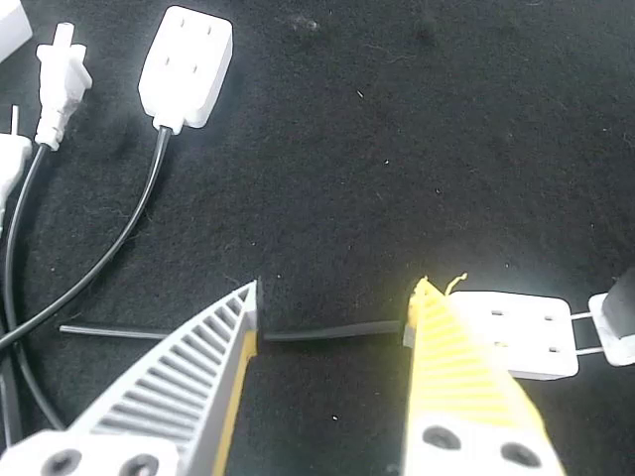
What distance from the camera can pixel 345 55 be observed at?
0.25 metres

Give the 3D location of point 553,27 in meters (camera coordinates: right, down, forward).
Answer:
(0.165, -0.136, 0.302)

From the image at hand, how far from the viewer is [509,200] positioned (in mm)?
227

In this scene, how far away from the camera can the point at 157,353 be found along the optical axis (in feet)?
0.32

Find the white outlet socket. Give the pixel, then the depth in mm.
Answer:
[186, 61], 197 mm

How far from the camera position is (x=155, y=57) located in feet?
0.64

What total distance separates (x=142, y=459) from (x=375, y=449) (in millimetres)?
114

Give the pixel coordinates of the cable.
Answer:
[327, 332]

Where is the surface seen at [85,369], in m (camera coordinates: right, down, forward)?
(-0.075, 0.047, 0.154)

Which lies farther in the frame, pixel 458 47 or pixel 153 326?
pixel 458 47

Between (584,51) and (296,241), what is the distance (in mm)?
248

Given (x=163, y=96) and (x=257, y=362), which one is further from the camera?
(x=163, y=96)

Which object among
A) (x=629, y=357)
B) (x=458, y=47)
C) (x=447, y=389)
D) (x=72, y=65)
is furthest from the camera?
(x=458, y=47)

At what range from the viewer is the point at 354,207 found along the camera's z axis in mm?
207

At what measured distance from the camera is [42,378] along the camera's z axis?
0.15 metres

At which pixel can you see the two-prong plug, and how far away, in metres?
(60, 74), 0.180 metres

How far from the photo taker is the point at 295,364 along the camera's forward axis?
0.558 feet

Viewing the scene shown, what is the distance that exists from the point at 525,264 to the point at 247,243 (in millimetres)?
129

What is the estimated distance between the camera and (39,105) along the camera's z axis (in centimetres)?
19.2

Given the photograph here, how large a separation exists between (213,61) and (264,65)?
41 millimetres
